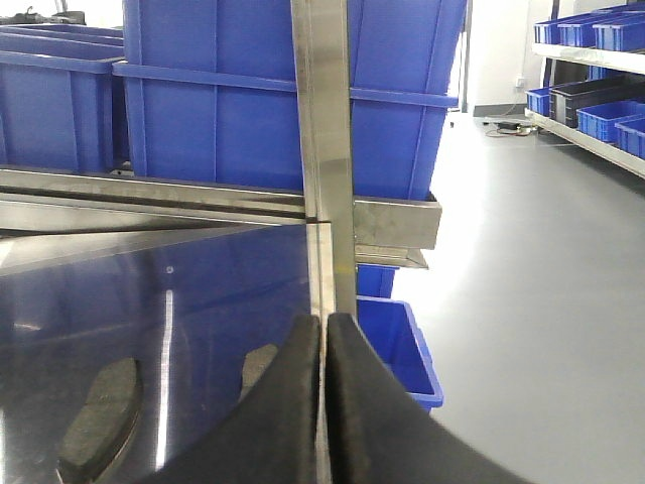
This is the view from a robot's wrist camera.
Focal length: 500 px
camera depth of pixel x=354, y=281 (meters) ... 0.69
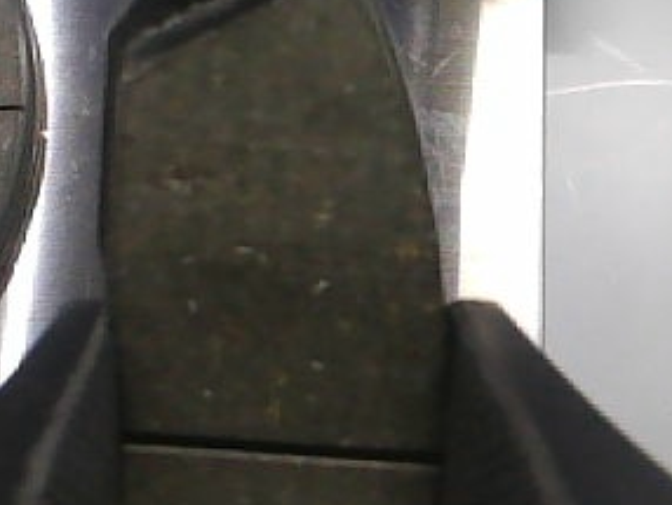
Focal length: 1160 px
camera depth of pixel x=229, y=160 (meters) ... 0.11
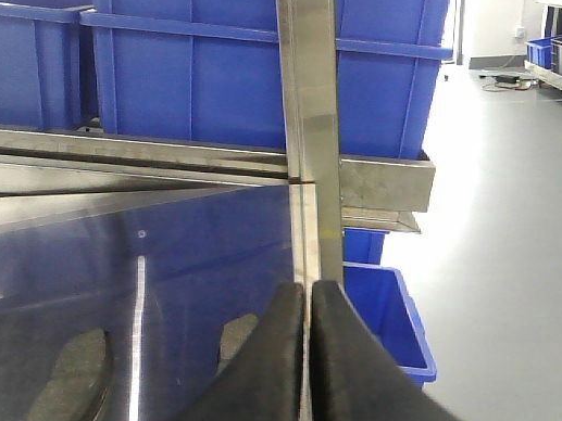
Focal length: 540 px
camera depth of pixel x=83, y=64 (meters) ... 0.75
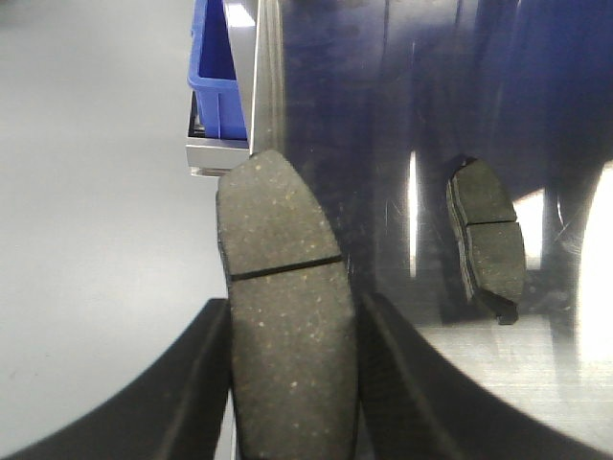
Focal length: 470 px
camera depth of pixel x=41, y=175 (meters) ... 1.29
